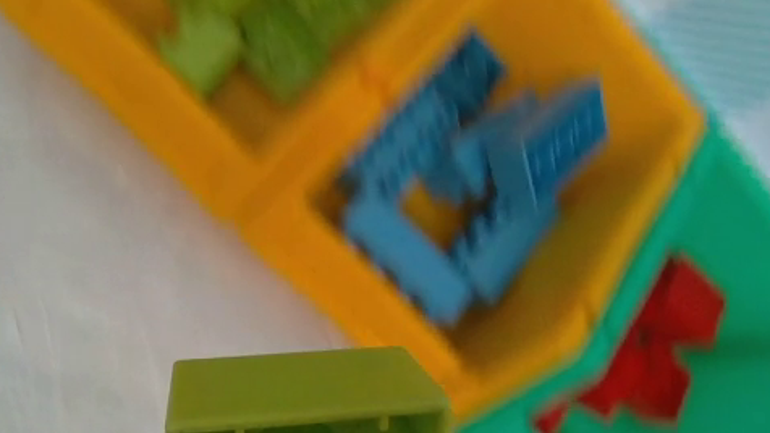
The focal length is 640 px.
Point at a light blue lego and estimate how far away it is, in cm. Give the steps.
Position in the image: (533, 160)
Edge pixels: (532, 113), (570, 175)
Apparent size = sqrt((570 - 532)^2 + (175 - 113)^2) = 73 px
Actual size ≈ 3.4 cm
Depth = focal length * actual size / apparent size = 640 * 3.4 / 73 = 29.8 cm
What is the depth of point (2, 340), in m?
0.23
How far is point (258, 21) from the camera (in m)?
0.27
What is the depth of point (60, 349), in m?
0.24
